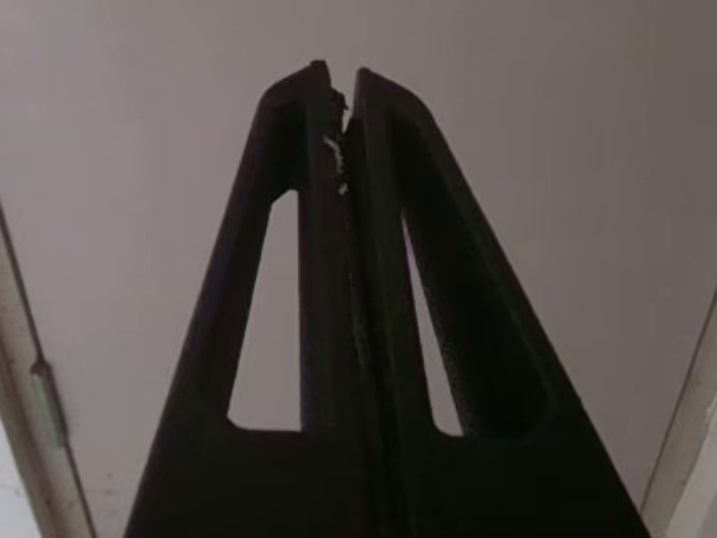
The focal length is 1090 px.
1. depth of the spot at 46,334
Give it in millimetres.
Roughly 806 mm.
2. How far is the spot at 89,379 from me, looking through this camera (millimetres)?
It's 851 mm away.
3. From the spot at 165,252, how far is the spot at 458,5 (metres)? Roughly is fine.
Close to 0.27 m.
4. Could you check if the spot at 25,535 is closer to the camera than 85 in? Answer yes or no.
yes
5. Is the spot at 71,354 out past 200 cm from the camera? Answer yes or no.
no
